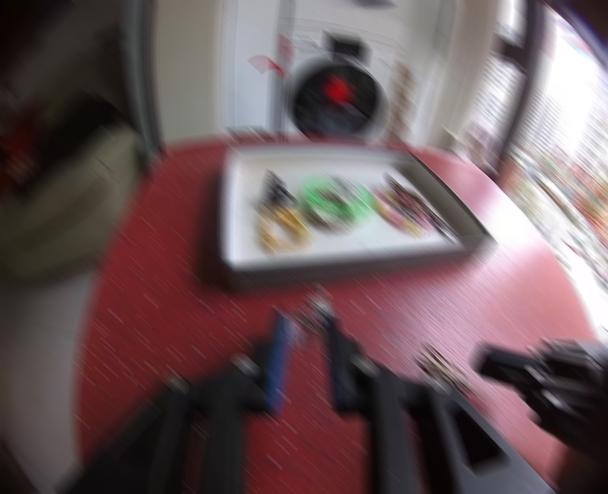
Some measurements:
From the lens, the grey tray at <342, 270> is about 18.4 cm away.
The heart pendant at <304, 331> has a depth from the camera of 12.9 cm.
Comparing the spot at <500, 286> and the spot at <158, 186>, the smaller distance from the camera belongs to the spot at <500, 286>.
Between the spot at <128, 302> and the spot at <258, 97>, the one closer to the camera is the spot at <128, 302>.
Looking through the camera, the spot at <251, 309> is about 17.7 cm away.
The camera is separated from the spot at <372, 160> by 34.2 cm.
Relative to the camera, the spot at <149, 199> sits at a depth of 25.9 cm.
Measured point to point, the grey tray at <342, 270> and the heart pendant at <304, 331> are 7.0 cm apart.
